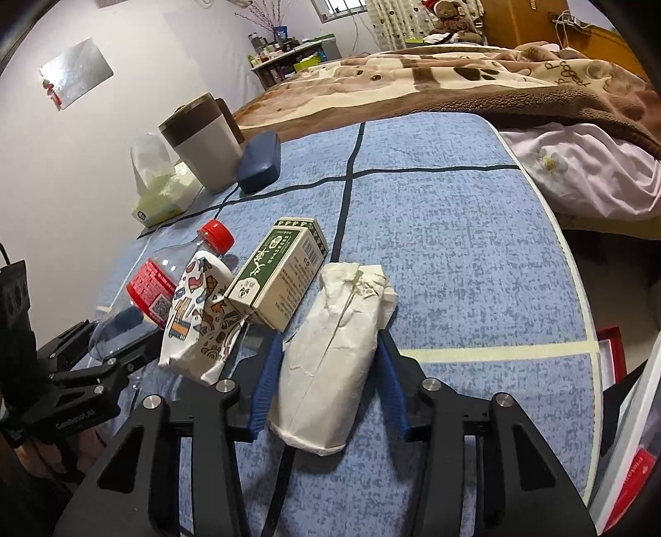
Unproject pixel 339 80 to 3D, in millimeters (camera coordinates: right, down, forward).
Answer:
(57, -717, 742)

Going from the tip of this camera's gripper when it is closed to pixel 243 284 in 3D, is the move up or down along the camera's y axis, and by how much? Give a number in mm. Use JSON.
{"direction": "up", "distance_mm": 31}

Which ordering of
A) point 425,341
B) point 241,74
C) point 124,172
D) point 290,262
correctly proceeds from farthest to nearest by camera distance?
point 241,74 > point 124,172 > point 290,262 > point 425,341

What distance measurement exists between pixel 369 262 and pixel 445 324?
6.2 cm

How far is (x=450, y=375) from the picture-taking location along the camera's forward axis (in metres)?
0.101

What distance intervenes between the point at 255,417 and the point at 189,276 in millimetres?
112

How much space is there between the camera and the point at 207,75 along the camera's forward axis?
1305 millimetres

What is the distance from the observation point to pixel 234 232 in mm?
241

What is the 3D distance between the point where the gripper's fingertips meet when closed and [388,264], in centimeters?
6.1

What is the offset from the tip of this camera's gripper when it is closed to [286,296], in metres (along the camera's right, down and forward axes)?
(-0.023, -0.024, 0.017)

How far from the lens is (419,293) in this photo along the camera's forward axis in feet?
0.433

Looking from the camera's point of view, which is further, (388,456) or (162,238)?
(162,238)

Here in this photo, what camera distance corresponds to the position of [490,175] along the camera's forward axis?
0.533 feet

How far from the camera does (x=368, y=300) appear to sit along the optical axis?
10.8 cm

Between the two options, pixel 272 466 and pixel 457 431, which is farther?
pixel 272 466

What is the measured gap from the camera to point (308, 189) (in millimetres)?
235

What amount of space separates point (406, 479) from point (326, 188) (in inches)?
8.80

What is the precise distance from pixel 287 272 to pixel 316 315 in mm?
43

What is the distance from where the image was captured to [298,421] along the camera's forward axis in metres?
0.089

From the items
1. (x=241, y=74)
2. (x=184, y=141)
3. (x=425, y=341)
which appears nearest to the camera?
(x=425, y=341)

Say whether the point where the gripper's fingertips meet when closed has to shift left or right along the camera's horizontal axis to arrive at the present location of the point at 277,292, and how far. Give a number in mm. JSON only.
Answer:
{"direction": "left", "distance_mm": 27}

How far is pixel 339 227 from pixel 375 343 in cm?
10.6

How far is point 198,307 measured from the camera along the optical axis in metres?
0.140

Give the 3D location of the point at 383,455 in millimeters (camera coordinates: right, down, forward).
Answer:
(27, 82, 92)

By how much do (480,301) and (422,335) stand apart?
0.120 feet

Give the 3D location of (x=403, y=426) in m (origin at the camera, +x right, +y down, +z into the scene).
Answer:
(0.024, 0.045, 0.063)

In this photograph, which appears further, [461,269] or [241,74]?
[241,74]
